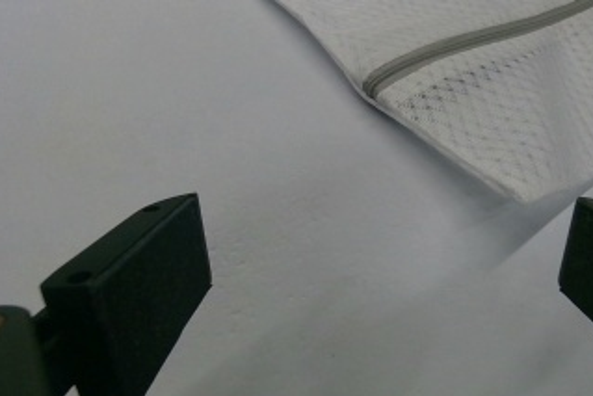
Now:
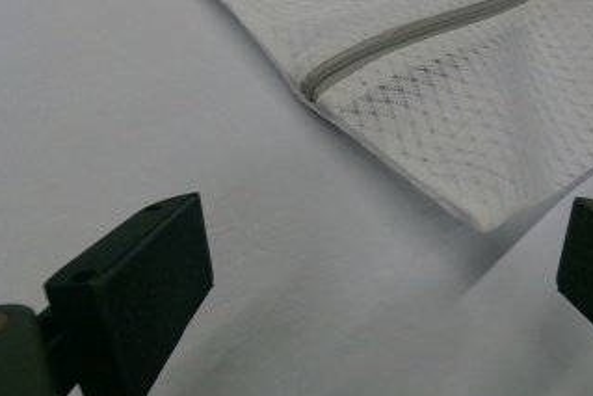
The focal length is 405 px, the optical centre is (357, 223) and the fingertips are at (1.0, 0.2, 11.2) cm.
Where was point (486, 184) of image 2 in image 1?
[525, 167]
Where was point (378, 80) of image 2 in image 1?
[431, 81]
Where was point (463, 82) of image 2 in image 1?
[506, 85]
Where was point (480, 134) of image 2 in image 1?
[520, 128]
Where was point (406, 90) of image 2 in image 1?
[455, 90]
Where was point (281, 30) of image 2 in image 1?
[345, 38]
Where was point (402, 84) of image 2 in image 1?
[452, 85]
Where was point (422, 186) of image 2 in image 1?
[470, 168]
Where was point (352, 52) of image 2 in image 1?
[407, 58]
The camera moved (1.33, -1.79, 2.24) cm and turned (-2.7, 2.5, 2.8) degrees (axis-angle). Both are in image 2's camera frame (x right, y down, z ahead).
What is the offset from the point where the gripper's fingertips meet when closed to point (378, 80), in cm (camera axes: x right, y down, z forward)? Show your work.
Match in image 1: (431, 81)
Lens distortion: small
Without the rotation = (431, 81) rotated by (2.7, -2.5, -2.8) degrees = (406, 57)
Parallax in x = 406 - 378 = 28 px
Pixels from centre = 406 - 357 = 49 px
Depth = (focal length * move right - pixels from centre * move ahead) / parallax = (405 * 1.33 - 49 * 2.24) / 28 = (538.65 - 109.76) / 28 = 428.89 / 28 = 15.3 cm
Right of the camera = (x - centre x) * depth / focal length = (378 - 357) * 15.3 / 405 = 0.8 cm
Down from the camera = (y - centre y) * depth / focal length = (80 - 223) * 15.3 / 405 = -5.4 cm
From the fingertips = (right, down, depth) - fingertips = (0.8, -5.4, 15.3) - (1.0, 0.2, 11.2) = (-0.2, -5.6, 4.1) cm
If I closed now, would that point be between the fingertips? no
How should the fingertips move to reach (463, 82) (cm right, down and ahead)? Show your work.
Match in image 1: (506, 85)
Lens distortion: small
Without the rotation = (506, 85) rotated by (2.7, -2.5, -2.8) degrees = (481, 59)
Parallax in y = 59 - 82 = -23 px
Pixels from centre = 59 - 223 = -164 px
Depth = (focal length * move down - pixels from centre * move ahead) / parallax = (405 * (-1.79) - (-164) * 2.24) / (-23) = (-724.95 - (-367.36)) / (-23) = -357.59 / (-23) = 15.5 cm
Right of the camera = (x - centre x) * depth / focal length = (463 - 357) * 15.5 / 405 = 4.1 cm
Down from the camera = (y - centre y) * depth / focal length = (82 - 223) * 15.5 / 405 = -5.4 cm
From the fingertips = (right, down, depth) - fingertips = (4.1, -5.4, 15.5) - (1.0, 0.2, 11.2) = (3.1, -5.6, 4.3) cm
If I closed now, would that point be between the fingertips? no
